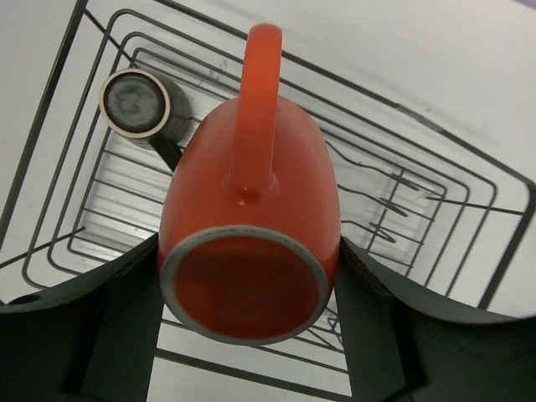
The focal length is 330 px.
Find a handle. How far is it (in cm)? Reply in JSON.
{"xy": [249, 172], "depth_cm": 10.0}
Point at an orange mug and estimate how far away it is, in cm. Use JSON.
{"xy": [249, 239], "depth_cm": 9.8}
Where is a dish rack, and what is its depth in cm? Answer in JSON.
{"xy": [425, 205], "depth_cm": 40.3}
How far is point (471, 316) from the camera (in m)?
0.062
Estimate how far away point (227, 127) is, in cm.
12.8
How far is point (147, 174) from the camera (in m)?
0.343
